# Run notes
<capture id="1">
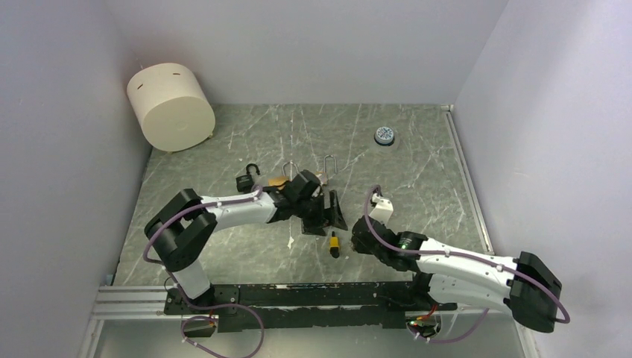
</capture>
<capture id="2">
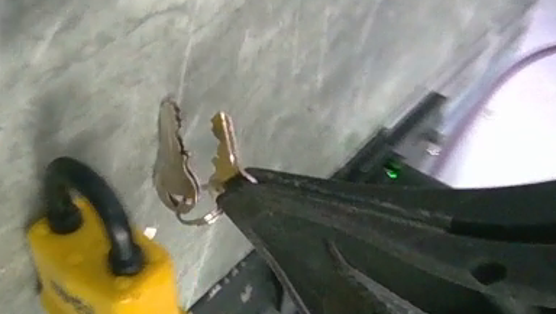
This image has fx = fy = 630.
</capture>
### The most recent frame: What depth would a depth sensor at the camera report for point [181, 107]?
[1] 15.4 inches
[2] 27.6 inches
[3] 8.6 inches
3

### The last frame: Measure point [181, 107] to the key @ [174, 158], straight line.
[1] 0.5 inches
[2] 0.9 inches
2

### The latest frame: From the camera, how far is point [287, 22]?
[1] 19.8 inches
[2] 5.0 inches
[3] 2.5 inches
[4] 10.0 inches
4

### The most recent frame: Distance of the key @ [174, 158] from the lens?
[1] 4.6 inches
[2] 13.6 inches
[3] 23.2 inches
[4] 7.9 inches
4

